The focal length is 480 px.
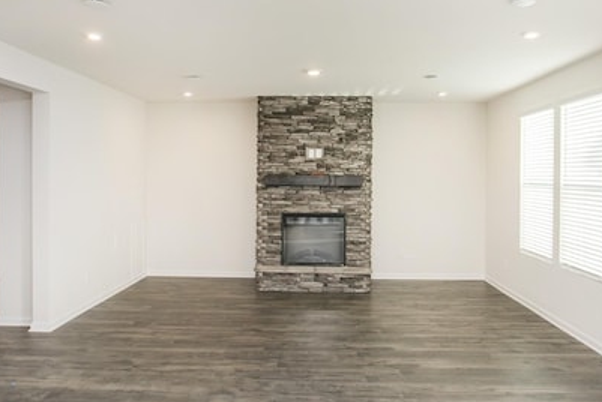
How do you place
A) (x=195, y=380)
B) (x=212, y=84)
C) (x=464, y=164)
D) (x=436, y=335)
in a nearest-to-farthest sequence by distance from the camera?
1. (x=195, y=380)
2. (x=436, y=335)
3. (x=212, y=84)
4. (x=464, y=164)

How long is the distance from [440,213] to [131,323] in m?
4.39

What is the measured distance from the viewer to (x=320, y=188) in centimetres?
645

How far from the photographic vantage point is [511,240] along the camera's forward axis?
6.06 meters

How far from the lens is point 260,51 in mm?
4022

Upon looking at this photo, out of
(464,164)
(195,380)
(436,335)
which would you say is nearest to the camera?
(195,380)

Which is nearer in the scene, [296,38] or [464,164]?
[296,38]

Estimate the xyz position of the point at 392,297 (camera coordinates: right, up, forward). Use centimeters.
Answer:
(114, -119, 597)

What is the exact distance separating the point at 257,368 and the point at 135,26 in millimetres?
2720

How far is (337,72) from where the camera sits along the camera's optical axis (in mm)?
4815

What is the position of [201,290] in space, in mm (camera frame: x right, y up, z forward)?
(-1290, -1153, 6316)

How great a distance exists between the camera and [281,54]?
411cm

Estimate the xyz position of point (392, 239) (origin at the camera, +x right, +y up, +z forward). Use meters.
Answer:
(1.34, -0.55, 6.98)

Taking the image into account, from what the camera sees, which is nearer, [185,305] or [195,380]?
[195,380]

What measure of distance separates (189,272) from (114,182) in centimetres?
185

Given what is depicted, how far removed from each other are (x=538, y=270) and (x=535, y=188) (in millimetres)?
926

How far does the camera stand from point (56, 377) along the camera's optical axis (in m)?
3.63

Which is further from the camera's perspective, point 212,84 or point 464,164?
point 464,164

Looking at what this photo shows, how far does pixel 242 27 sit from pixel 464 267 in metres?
5.11

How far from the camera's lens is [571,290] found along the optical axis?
459cm

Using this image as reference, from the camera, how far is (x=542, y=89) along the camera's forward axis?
507cm

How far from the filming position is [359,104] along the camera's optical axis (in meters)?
6.36

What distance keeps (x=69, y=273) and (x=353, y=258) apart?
3417 mm
